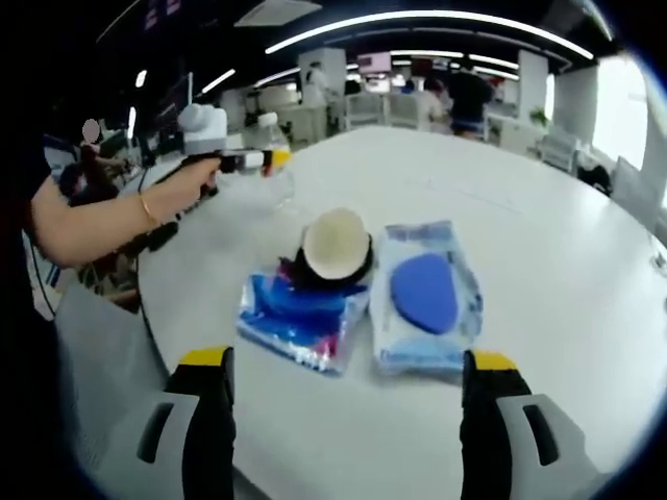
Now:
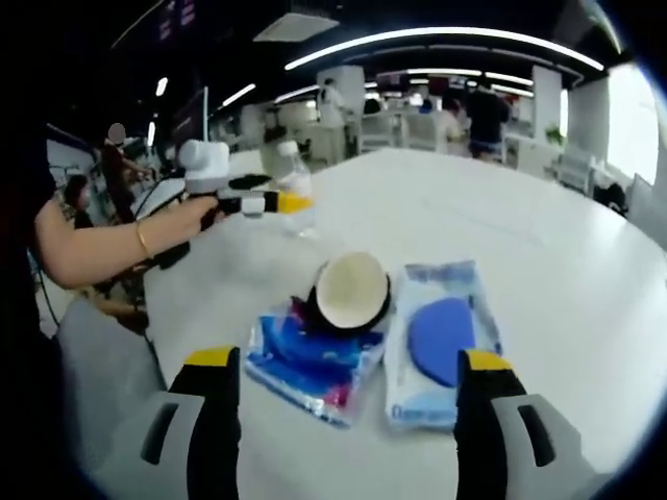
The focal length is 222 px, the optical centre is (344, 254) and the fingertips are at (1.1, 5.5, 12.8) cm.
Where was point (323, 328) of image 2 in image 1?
[311, 284]
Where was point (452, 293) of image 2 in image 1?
[431, 249]
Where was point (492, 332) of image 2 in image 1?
[472, 285]
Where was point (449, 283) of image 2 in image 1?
[428, 241]
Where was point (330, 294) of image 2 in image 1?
[316, 247]
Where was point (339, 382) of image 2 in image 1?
[328, 332]
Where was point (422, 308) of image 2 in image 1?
[403, 263]
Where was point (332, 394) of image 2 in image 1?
[322, 343]
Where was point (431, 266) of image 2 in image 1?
[410, 226]
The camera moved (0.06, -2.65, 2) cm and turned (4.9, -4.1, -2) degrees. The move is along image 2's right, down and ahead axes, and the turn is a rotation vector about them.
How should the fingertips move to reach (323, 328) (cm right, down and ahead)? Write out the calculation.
Same point in image 1: (311, 284)
Lens distortion: too large to triangulate
Estimated depth ≈ 23.8 cm
Right of the camera ≈ -2.4 cm
Down from the camera ≈ 8.3 cm
Offset = (right, down, depth) − fingertips = (-2.4, 8.3, 23.8) − (1.1, 5.5, 12.8) = (-3.5, 2.8, 11.0) cm
If I closed now, would that point be between the fingertips? no
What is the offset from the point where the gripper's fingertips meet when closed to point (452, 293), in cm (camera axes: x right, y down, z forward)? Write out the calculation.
Same point in image 1: (431, 249)
Lens distortion: too large to triangulate
Estimated depth ≈ 25.3 cm
Right of the camera ≈ 13.6 cm
Down from the camera ≈ 4.9 cm
Offset = (right, down, depth) − fingertips = (13.6, 4.9, 25.3) − (1.1, 5.5, 12.8) = (12.5, -0.6, 12.5) cm
If I closed now, would that point be between the fingertips? no
